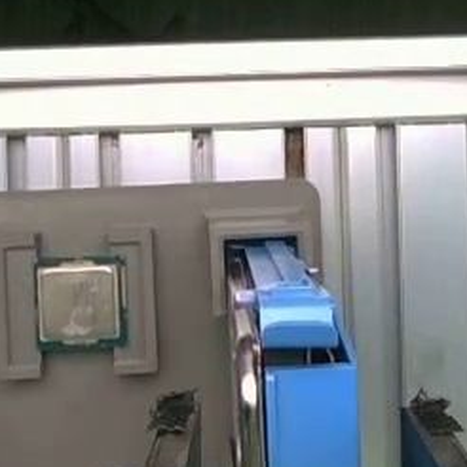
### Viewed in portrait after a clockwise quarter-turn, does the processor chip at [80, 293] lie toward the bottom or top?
top

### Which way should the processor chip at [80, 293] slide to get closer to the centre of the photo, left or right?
right

